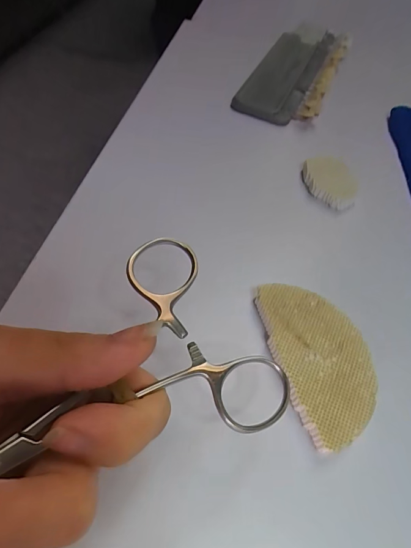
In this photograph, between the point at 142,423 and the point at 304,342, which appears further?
the point at 304,342

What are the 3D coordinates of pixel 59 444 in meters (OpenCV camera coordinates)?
(-0.037, 0.043, 0.086)

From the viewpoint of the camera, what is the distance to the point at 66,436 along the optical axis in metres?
0.09

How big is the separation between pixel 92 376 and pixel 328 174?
0.20 metres

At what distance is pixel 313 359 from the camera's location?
0.502 ft

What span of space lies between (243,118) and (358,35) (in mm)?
175

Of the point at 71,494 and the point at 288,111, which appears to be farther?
the point at 288,111

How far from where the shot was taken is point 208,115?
0.961 ft

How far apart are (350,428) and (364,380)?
23mm

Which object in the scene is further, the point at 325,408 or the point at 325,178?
the point at 325,178

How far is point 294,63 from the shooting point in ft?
1.04

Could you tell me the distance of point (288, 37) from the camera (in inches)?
13.38

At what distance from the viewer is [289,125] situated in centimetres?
27.7

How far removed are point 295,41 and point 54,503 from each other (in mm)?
402

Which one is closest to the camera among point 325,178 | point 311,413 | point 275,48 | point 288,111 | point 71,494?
point 71,494

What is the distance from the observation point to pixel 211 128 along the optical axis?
0.30 m

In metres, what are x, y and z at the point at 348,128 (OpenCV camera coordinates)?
(0.142, -0.145, 0.340)

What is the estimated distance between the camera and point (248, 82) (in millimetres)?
286

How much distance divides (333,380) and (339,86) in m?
0.30

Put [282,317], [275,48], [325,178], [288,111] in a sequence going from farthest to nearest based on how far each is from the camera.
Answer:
[275,48] > [288,111] > [325,178] > [282,317]

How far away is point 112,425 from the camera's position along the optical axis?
91 millimetres

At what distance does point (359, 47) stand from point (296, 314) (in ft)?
1.05

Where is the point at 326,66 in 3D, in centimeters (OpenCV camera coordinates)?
(11.2, -19.3, 31.7)
